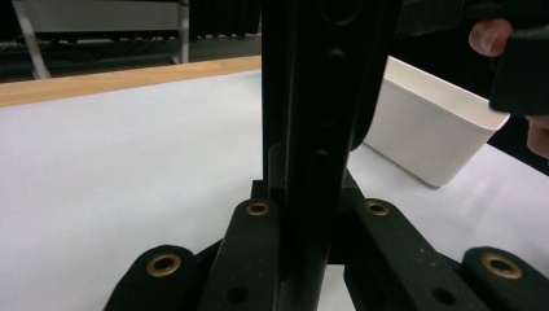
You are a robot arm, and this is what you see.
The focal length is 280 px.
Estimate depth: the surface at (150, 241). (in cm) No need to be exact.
21 cm.

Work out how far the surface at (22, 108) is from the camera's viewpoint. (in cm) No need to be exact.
30 cm.

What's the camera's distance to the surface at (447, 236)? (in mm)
281 mm.

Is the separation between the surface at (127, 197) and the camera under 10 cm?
No.

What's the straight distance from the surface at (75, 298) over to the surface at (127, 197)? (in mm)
85 mm.

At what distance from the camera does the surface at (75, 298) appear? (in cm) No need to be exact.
17 cm.

